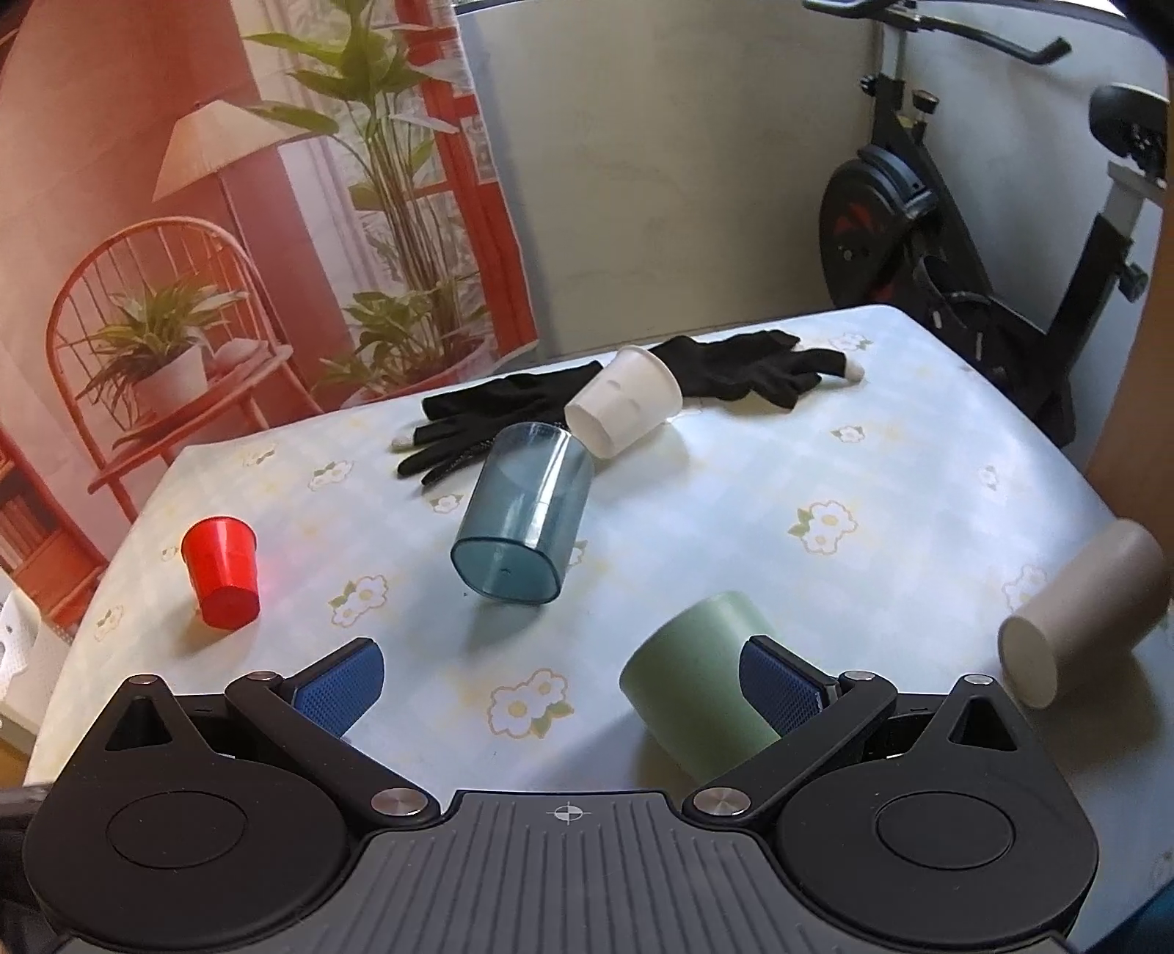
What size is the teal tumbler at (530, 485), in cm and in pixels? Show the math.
Real size: about 11.0 cm
Endpoints: (497, 598), (548, 424)
Apparent size = sqrt((548 - 497)^2 + (598 - 424)^2) = 181 px
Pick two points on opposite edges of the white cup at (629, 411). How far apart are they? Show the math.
Real size: about 5.5 cm
Endpoints: (596, 376), (649, 431)
Apparent size = sqrt((649 - 596)^2 + (431 - 376)^2) = 76 px
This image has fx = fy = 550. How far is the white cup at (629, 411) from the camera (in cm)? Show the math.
Distance = focal length * real size / apparent size = 550 * 5.5 / 76 = 39.8 cm
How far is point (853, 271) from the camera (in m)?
1.053
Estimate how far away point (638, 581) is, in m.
0.321
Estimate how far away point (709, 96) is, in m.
1.007
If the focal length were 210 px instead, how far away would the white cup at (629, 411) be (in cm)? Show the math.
Distance = focal length * real size / apparent size = 210 * 5.5 / 76 = 15.2 cm
